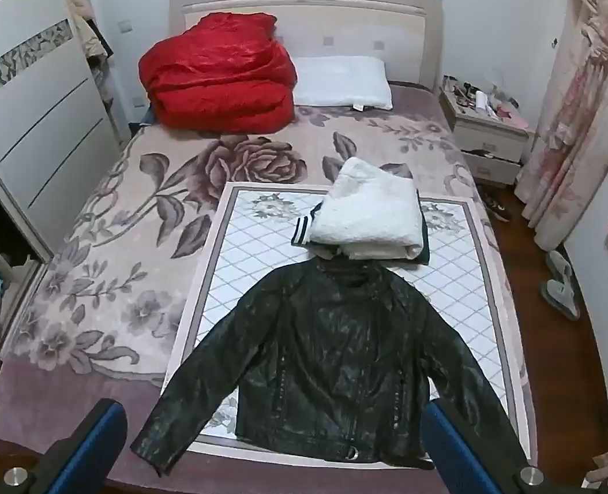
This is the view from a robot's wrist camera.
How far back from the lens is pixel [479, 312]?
86.7 centimetres
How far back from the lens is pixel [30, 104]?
128.5 centimetres
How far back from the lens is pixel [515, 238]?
174.1 centimetres
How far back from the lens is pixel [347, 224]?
89.0 centimetres
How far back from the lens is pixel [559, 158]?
143.3 centimetres
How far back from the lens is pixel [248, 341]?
79.6 centimetres
